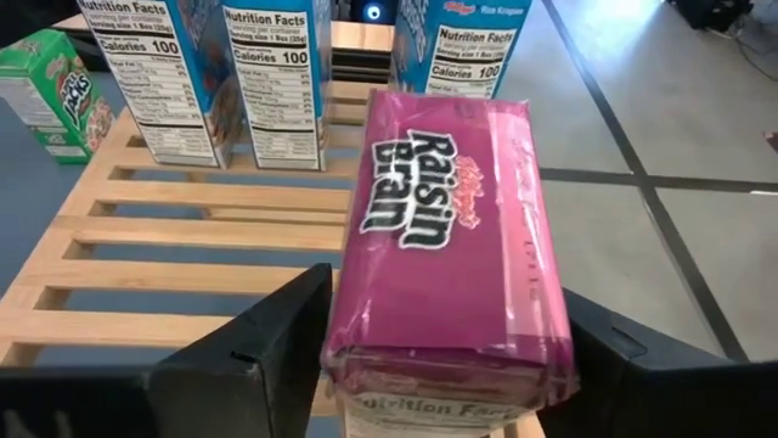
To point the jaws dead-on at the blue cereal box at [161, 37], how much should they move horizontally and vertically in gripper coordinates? 4.3 inches left, then 2.8 inches up
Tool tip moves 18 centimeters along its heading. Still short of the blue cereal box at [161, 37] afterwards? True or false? false
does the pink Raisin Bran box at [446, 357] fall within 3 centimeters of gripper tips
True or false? false
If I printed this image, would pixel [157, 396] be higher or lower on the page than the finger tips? lower
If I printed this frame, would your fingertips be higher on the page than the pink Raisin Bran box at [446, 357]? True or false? true
